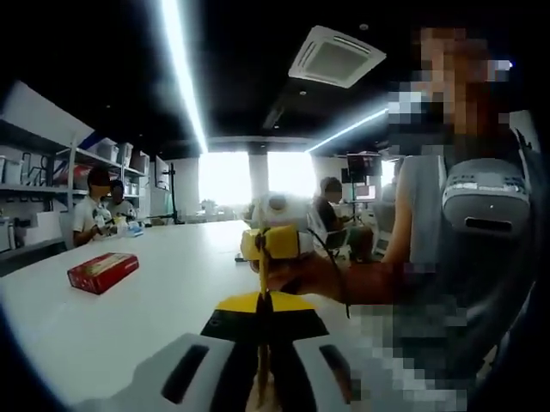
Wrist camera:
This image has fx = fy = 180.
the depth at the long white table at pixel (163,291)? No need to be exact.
0.4 m

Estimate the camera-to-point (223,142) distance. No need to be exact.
5.1 m

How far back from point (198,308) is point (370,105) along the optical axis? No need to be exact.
2.7 m

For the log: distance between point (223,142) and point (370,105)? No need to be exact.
4.1 m

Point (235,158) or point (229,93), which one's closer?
Point (229,93)

